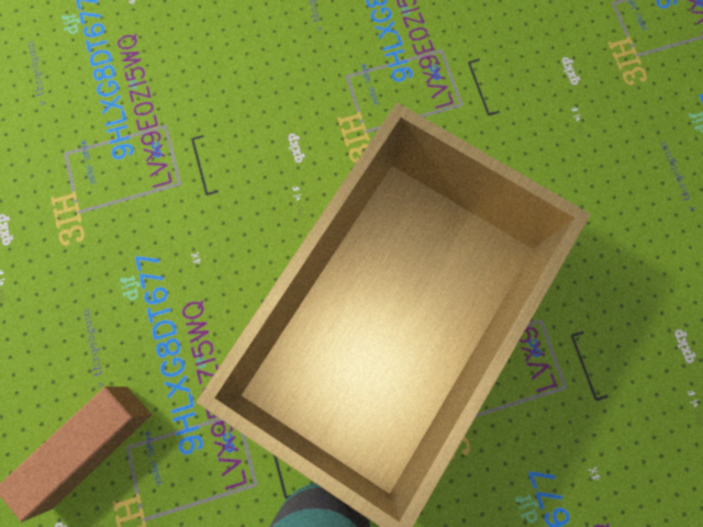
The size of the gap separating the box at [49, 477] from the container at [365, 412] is 4.0 cm.
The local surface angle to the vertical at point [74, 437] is 90°.
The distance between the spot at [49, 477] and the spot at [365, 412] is 15.0 cm.
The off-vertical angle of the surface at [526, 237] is 1°.
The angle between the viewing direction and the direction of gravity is 12°.
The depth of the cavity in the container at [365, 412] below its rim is 6.0 cm.
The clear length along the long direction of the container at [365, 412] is 14.8 cm.
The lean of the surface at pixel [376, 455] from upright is 90°.
